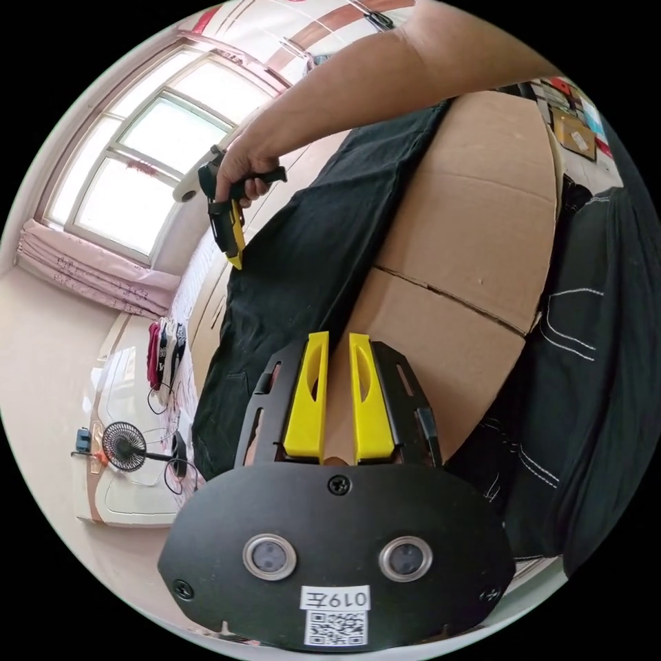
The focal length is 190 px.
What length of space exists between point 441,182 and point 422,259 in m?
0.193

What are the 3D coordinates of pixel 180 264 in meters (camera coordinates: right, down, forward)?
(-2.678, -1.274, 2.648)

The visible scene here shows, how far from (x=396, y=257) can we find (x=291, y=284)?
0.240 m

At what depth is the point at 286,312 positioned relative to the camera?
1.365 feet

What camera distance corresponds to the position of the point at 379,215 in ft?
1.070

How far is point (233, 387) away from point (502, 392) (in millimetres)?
565

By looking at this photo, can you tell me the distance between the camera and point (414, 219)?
0.292 m

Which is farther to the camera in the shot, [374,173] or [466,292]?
[374,173]

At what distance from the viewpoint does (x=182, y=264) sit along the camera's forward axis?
266.1cm

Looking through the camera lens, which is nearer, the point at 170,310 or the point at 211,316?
the point at 211,316

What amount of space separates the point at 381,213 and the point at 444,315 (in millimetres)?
232

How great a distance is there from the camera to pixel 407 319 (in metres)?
0.268

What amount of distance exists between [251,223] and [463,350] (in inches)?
40.95

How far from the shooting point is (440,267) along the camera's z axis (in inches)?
9.87

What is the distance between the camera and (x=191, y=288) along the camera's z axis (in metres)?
1.662

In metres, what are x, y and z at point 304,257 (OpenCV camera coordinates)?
(-0.065, -0.183, 0.424)

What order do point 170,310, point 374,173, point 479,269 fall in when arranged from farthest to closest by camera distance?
point 170,310 > point 374,173 > point 479,269

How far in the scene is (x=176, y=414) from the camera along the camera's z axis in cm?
101.7

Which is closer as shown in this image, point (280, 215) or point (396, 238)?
point (396, 238)

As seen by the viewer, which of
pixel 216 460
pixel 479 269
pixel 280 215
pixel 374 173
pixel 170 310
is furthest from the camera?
pixel 170 310

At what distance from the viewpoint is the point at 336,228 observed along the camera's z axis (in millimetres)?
386

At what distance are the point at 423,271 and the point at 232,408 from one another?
533mm

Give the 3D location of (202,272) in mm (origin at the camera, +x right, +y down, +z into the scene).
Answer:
(-1231, -614, 1534)
